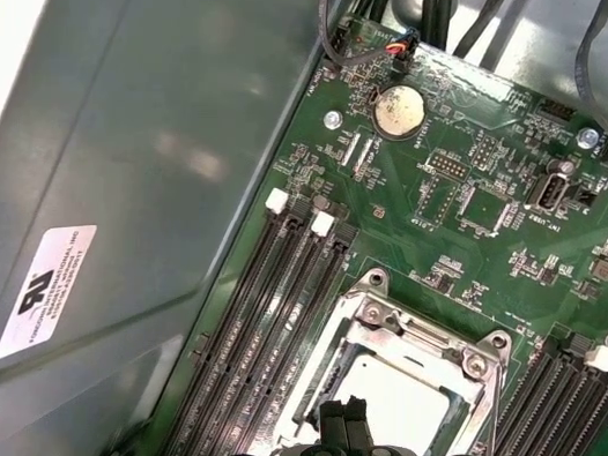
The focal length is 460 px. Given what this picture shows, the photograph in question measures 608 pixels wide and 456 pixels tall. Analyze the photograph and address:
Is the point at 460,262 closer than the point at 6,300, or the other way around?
the point at 6,300

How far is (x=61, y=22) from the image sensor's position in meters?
0.068

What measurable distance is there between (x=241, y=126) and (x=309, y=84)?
5.4 centimetres

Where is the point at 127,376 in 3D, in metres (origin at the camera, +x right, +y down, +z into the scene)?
(-0.068, 0.058, 0.177)

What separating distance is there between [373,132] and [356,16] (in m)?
0.049

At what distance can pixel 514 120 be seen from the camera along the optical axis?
0.593ft

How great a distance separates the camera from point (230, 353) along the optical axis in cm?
20.4

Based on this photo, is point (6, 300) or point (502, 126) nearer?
point (6, 300)

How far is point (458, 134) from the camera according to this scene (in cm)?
18.5

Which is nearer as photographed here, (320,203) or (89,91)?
(89,91)

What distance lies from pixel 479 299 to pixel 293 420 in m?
0.095

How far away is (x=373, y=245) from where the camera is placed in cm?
19.2

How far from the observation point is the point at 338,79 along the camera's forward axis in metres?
0.193

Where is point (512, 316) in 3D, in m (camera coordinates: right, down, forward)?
(0.084, 0.036, 0.184)

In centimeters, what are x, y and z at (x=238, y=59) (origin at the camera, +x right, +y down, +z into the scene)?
(-1.9, -4.8, 13.0)

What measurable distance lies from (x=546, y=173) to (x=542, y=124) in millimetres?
20

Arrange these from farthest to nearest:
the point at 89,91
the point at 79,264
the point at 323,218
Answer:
the point at 323,218, the point at 79,264, the point at 89,91

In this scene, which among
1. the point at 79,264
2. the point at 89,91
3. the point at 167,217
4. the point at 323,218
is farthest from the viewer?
the point at 323,218

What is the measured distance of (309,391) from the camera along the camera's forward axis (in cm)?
19.7

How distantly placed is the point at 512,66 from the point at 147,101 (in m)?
0.160

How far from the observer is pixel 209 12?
104mm

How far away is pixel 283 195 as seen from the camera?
0.180 meters

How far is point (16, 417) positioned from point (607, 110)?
0.229 m
